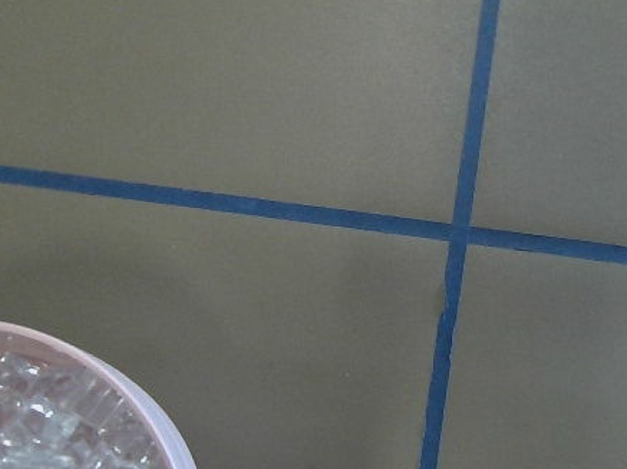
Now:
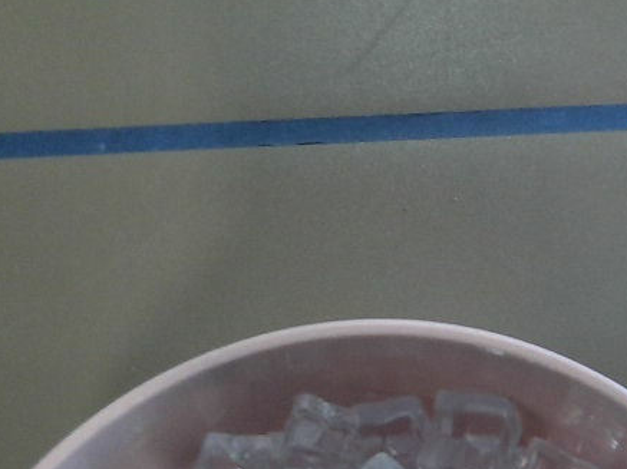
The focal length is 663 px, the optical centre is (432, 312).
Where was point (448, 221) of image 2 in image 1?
[166, 257]
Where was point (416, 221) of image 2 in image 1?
[146, 253]
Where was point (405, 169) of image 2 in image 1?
[146, 219]
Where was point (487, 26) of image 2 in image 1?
[220, 135]
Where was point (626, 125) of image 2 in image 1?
[294, 217]
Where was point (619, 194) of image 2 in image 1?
[278, 261]
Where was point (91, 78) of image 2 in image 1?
out of view
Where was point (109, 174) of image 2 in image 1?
out of view
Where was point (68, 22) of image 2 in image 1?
out of view
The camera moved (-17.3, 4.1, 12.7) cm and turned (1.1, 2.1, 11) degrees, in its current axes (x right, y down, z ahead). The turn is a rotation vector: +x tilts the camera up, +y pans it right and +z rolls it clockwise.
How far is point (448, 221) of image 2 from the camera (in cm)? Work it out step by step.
Same point in image 1: (166, 257)
Lens distortion: small
Corrected for the turn = (166, 257) rotated by (-1.1, -2.1, -11) degrees = (133, 324)
Disparity in x = 133 - 448 = -315 px
Pixels from centre = 133 - 432 = -299 px
Depth = (focal length · move right - pixels from centre · move ahead) / disparity = (663 · (-17.3) - (-299) · 12.7) / (-315) = (-11469.9 - (-3797.3)) / (-315) = -7672.6 / (-315) = 24.4 cm
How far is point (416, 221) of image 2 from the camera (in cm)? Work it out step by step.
Same point in image 1: (146, 253)
Lens distortion: small
Corrected for the turn = (146, 253) rotated by (-1.1, -2.1, -11) degrees = (112, 324)
Disparity in x = 112 - 416 = -304 px
Pixels from centre = 112 - 432 = -320 px
Depth = (focal length · move right - pixels from centre · move ahead) / disparity = (663 · (-17.3) - (-320) · 12.7) / (-304) = (-11469.9 - (-4064)) / (-304) = -7405.9 / (-304) = 24.4 cm
